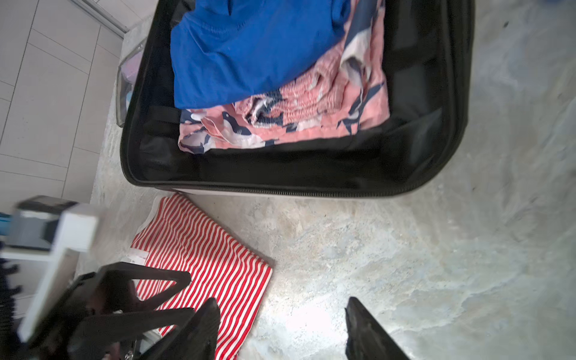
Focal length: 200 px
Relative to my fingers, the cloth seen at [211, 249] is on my left.
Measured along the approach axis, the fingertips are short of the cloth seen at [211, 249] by 20.3 centimeters.
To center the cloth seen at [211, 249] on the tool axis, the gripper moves 10.8 centimeters to the left and 14.5 centimeters down.
